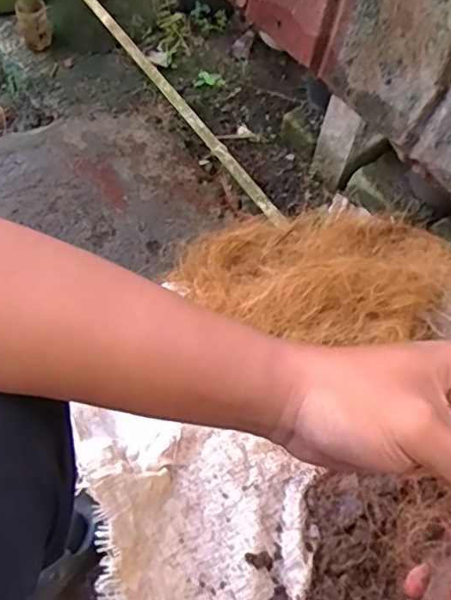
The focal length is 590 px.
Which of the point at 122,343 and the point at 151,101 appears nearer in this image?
the point at 122,343

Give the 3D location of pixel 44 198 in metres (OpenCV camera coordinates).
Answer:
(-0.316, -0.177, 0.992)

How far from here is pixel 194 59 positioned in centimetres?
116.8

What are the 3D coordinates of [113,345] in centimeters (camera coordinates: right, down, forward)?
(-5.6, 2.2, 29.2)

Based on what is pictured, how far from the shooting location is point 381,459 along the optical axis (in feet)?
0.943

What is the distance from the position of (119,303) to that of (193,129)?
2.682 ft

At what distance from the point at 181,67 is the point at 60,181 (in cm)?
36.4

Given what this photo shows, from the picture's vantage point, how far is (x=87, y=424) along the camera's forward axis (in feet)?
2.579

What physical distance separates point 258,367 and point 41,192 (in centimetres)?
79.8

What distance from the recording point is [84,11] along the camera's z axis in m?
1.163

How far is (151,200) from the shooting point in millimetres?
1001

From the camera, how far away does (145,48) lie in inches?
45.69

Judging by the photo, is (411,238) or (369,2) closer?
(369,2)

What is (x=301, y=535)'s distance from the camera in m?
0.764

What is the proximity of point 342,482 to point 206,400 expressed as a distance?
524 mm

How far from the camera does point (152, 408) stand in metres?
0.317

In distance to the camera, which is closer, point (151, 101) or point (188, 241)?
point (188, 241)

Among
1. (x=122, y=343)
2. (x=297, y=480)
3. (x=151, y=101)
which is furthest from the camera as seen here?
(x=151, y=101)

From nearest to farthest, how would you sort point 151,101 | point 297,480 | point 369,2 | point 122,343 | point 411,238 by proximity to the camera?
point 122,343 < point 369,2 < point 297,480 < point 411,238 < point 151,101

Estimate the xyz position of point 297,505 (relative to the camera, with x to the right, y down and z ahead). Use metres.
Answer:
(0.088, 0.254, 0.786)

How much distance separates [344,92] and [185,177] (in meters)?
0.338

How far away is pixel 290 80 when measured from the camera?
1171 mm

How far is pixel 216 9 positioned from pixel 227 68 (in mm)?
132
